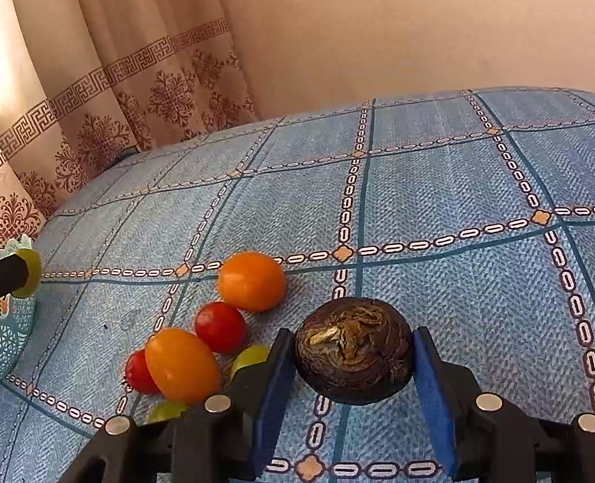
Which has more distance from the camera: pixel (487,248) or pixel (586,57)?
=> Pixel (586,57).
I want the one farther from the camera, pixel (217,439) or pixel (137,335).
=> Pixel (137,335).
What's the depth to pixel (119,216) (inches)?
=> 14.1 inches.
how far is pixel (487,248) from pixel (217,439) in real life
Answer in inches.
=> 6.8 inches.
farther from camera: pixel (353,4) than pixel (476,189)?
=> Yes.
